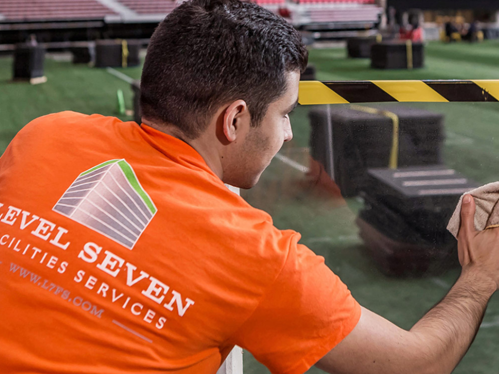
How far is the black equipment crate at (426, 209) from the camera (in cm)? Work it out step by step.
Edges: (364, 187), (475, 187)
Physical size: about 34.2 cm
Size in pixels = 475 - 364 = 111 px
Focal length: about 730 px
Depth = focal length * physical size / size in pixels = 730 * 34.2 / 111 = 224.9 cm
